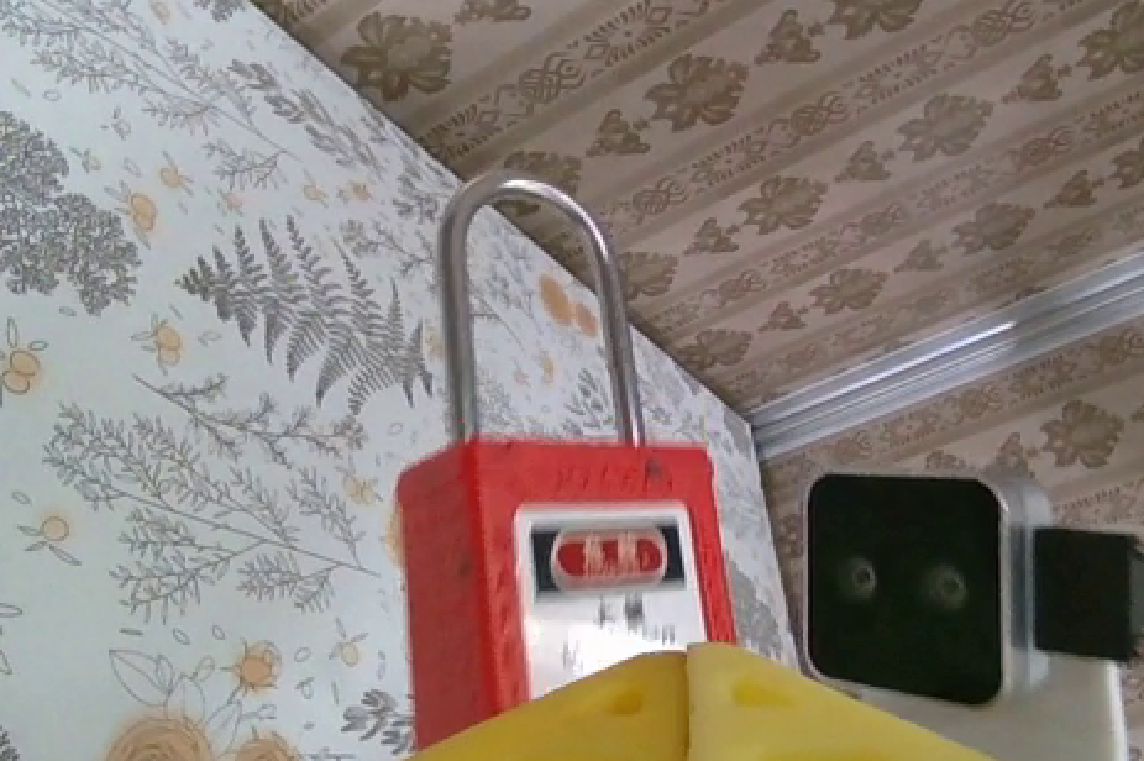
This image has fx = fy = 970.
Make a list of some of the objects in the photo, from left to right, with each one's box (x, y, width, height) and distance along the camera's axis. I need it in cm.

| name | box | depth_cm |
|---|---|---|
| red padlock | [398, 173, 336, 573] | 11.3 |
| black camera module | [805, 474, 198, 230] | 17.9 |

